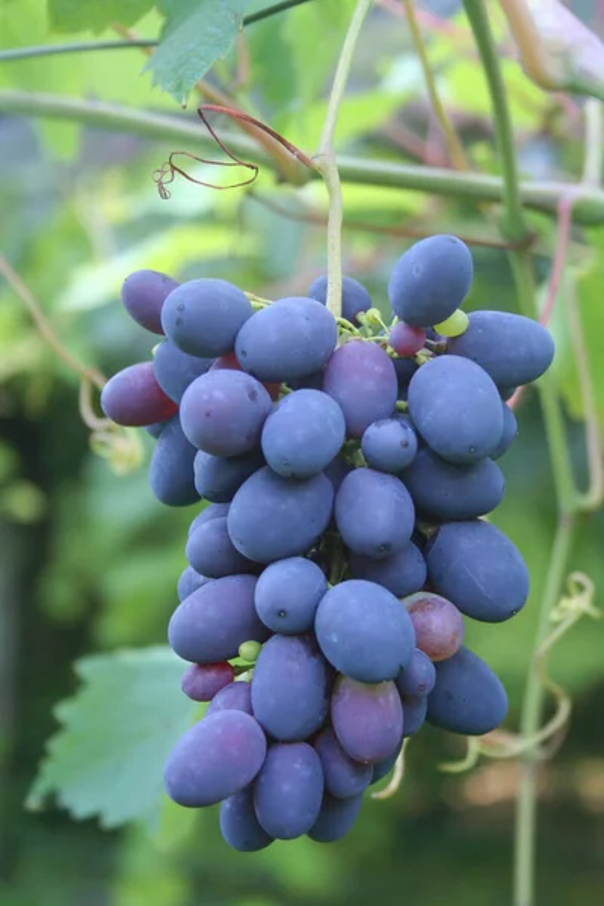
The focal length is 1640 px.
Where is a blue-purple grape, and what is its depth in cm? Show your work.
Position in the image: (215, 758)
Opposite edges: (169, 796), (257, 724)
Size in pixels = sqrt((257 - 169)^2 + (796 - 724)^2) = 114 px
Actual size ≈ 2.5 cm
Depth = focal length * actual size / size in pixels = 1640 * 2.5 / 114 = 36.0 cm
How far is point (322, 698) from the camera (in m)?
0.373
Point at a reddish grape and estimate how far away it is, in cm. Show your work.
Position in the image: (435, 624)
Opposite edges: (417, 592), (452, 654)
Size in pixels = sqrt((452 - 417)^2 + (654 - 592)^2) = 71 px
Actual size ≈ 1.7 cm
Depth = focal length * actual size / size in pixels = 1640 * 1.7 / 71 = 39.3 cm
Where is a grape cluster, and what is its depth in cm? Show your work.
Position in the image: (328, 526)
Opposite edges: (301, 834), (346, 281)
Size in pixels = sqrt((346 - 301)^2 + (834 - 281)^2) = 555 px
Actual size ≈ 12.7 cm
Depth = focal length * actual size / size in pixels = 1640 * 12.7 / 555 = 37.5 cm
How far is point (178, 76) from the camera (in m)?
0.445
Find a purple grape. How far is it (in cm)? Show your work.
Position in the image: (456, 408)
Opposite edges: (431, 360), (480, 458)
Size in pixels = sqrt((480 - 431)^2 + (458 - 360)^2) = 110 px
Actual size ≈ 2.5 cm
Depth = focal length * actual size / size in pixels = 1640 * 2.5 / 110 = 37.3 cm
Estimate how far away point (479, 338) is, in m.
0.389
